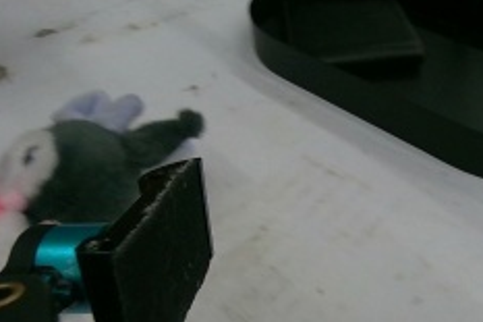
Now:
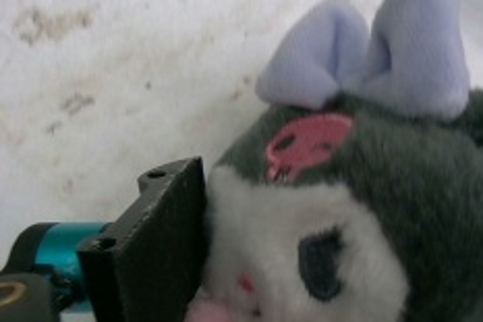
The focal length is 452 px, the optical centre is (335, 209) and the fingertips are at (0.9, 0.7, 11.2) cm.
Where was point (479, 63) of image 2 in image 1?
[425, 204]
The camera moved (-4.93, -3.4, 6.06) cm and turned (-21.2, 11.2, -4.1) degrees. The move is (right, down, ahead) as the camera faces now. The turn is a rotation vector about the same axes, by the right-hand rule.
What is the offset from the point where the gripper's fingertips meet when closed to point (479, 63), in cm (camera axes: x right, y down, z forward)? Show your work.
Match in image 1: (425, 204)
Lens distortion: small
With the camera's turn undone = (425, 204) rotated by (21.2, -11.2, 4.1) degrees = (344, 33)
Shift in x = 344 - 479 = -135 px
Pixels from centre = 344 - 335 = 9 px
Depth = (focal length * move right - pixels from centre * move ahead) / shift = (452 * (-4.93) - 9 * 6.06) / (-135) = (-2228.36 - 54.54) / (-135) = -2282.9 / (-135) = 16.9 cm
Right of the camera = (x - centre x) * depth / focal length = (479 - 335) * 16.9 / 452 = 5.4 cm
Down from the camera = (y - centre y) * depth / focal length = (63 - 209) * 16.9 / 452 = -5.5 cm
Offset = (right, down, depth) - fingertips = (5.4, -5.5, 16.9) - (0.9, 0.7, 11.2) = (4.5, -6.2, 5.7) cm
Between the fingers? no
